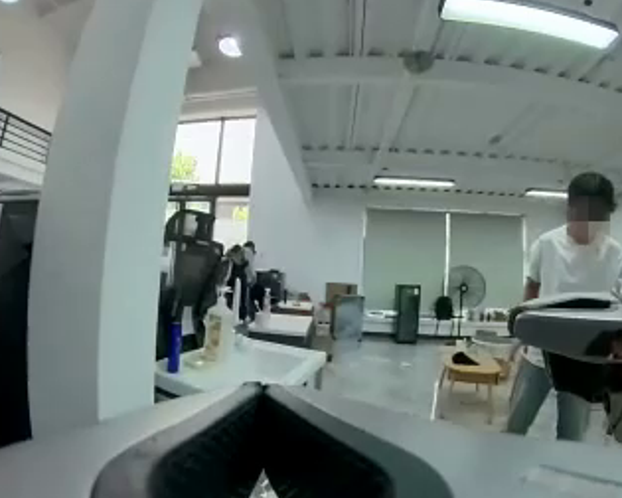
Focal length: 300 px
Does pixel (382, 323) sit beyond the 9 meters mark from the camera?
no

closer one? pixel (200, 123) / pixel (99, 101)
pixel (99, 101)

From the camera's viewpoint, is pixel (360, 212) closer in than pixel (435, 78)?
no

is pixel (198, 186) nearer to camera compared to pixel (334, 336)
no

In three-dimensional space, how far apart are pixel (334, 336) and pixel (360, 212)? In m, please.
about 2.26 meters

